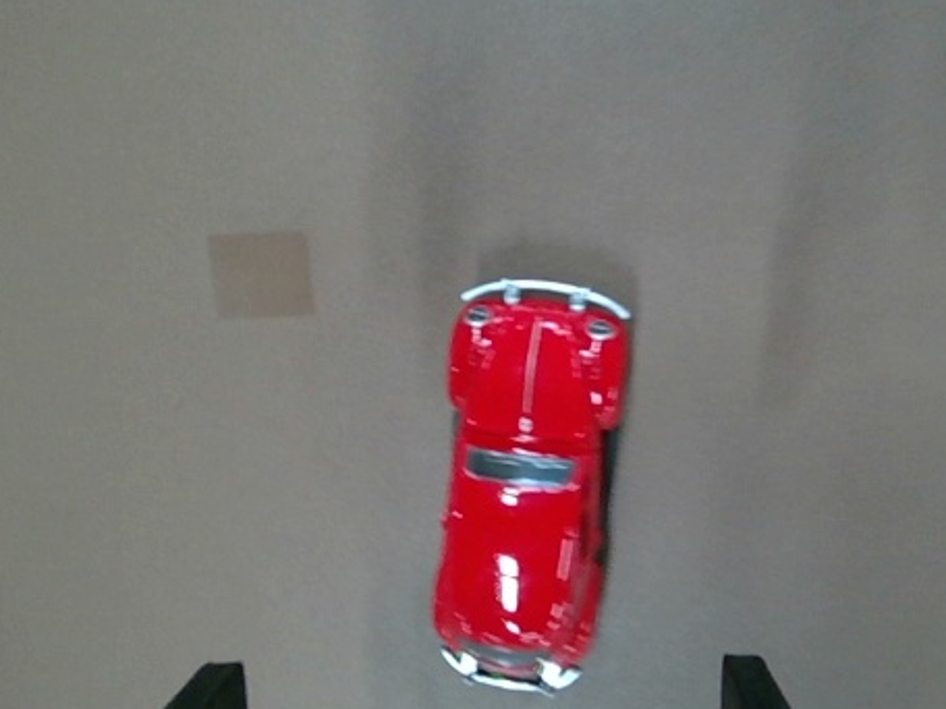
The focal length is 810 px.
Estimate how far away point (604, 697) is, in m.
0.23
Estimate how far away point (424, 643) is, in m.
0.24
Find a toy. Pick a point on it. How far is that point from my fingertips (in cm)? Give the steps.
Where the fingertips would meet: pixel (489, 675), depth ≈ 16.4 cm
Toy: pixel (540, 351), depth ≈ 19.7 cm
Ahead = object depth - fingertip depth = 19.7 - 16.4 = 3.3 cm
Right of the fingertips ≈ 1.1 cm
Down from the fingertips ≈ -6.7 cm
Straight-line distance = √(ahead² + right² + down²) = √(3.3² + 1.1² + (-6.7)²) = 7.5 cm
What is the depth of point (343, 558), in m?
0.23
